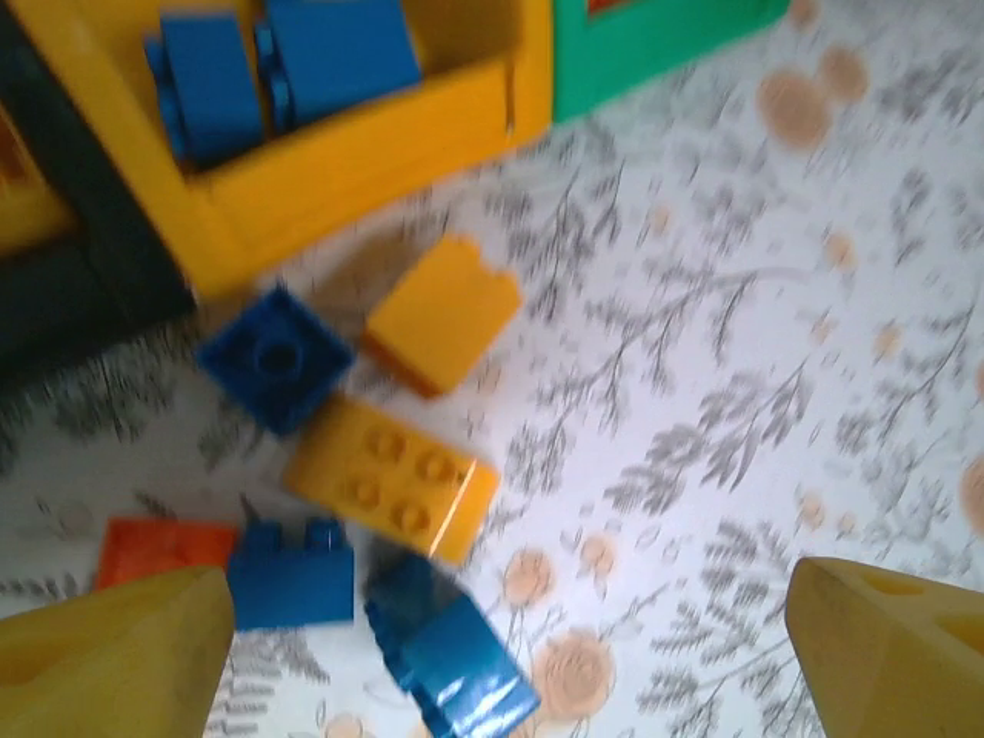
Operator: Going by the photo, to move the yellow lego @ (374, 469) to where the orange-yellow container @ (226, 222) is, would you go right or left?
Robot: left
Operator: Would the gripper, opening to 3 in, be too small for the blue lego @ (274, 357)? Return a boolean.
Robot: false
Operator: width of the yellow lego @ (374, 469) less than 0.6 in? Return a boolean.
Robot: false
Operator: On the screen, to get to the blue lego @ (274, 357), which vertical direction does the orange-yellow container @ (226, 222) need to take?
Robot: down
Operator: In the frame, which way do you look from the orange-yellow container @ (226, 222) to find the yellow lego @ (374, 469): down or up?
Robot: down
